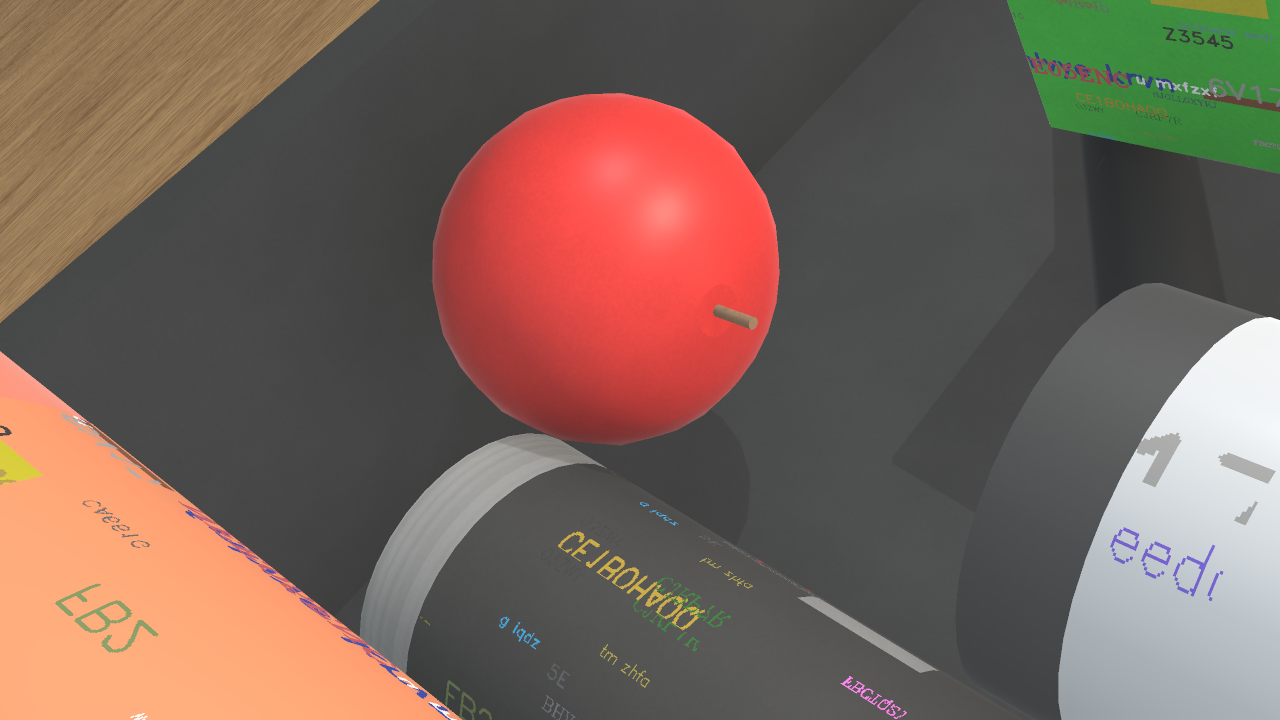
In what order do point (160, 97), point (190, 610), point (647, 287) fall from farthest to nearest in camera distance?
point (160, 97), point (647, 287), point (190, 610)

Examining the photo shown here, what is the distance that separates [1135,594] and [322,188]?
0.19 metres

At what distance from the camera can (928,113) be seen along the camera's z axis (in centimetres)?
40.6

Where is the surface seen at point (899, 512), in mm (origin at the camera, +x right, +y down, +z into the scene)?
(60, 35, 326)

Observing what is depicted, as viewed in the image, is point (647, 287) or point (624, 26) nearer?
point (647, 287)

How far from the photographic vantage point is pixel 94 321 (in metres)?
0.27

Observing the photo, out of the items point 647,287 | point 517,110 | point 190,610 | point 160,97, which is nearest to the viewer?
point 190,610

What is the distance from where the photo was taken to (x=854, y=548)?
1.059 feet

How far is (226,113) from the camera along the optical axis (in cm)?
166.2

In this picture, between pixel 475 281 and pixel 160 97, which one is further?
pixel 160 97

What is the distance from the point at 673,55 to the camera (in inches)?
14.20

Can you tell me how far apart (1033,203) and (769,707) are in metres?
0.19

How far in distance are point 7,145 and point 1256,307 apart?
170.9 cm

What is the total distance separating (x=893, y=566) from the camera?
0.32m

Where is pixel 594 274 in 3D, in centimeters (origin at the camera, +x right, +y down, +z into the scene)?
(-0.9, -1.6, 27.1)

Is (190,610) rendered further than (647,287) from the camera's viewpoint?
No

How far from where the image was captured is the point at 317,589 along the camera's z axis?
1.119ft

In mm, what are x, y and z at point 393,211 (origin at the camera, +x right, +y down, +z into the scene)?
(-55, -33, 311)

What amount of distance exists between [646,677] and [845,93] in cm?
23.2

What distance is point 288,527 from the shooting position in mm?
326

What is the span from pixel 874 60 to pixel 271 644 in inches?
12.74

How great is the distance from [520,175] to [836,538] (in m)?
0.12

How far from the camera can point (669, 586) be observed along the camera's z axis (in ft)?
0.83
